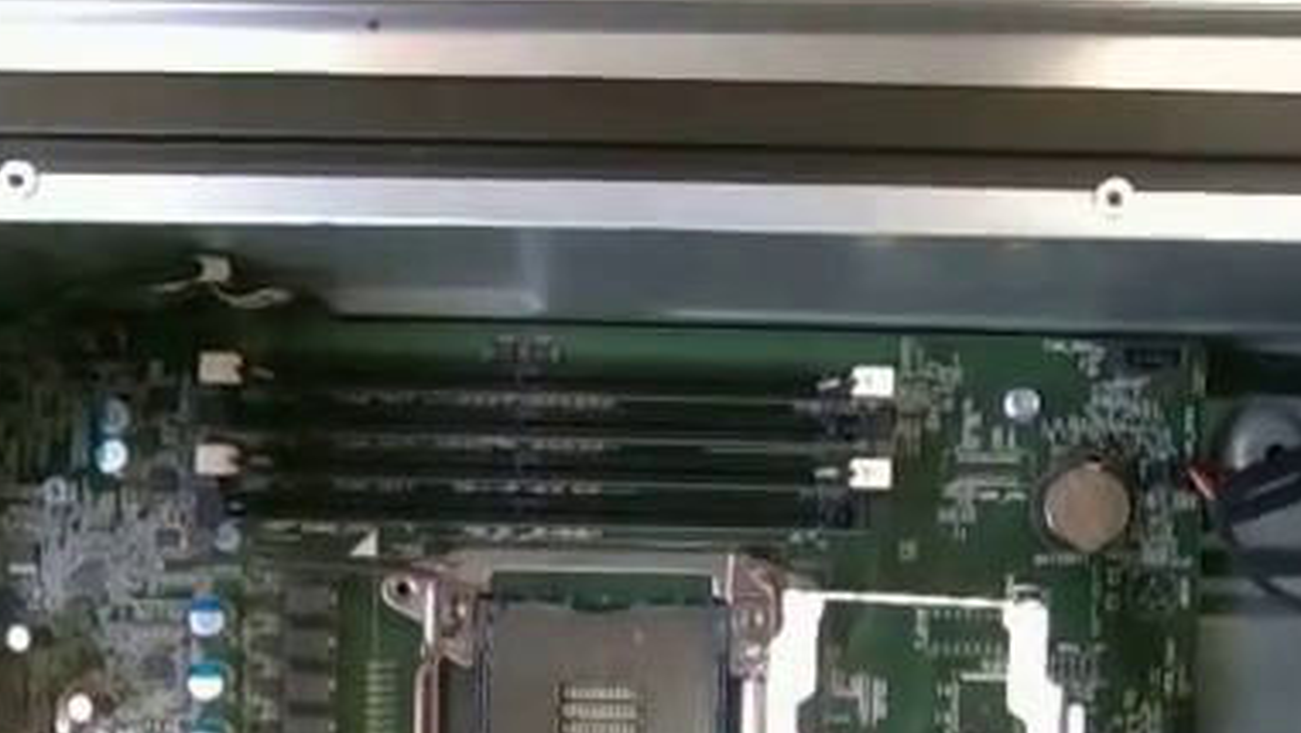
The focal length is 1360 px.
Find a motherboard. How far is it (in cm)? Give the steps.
Location: (323, 580)
Endpoints: (16, 685), (1187, 714)
Size in the image = √((1187 - 16)² + (714 - 685)²) = 1171 px
Actual size ≈ 28.1 cm
Depth = focal length × actual size / size in the image = 1360 × 28.1 / 1171 = 32.6 cm
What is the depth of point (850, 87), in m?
0.170
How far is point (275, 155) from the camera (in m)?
0.170
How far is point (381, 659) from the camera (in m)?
0.323
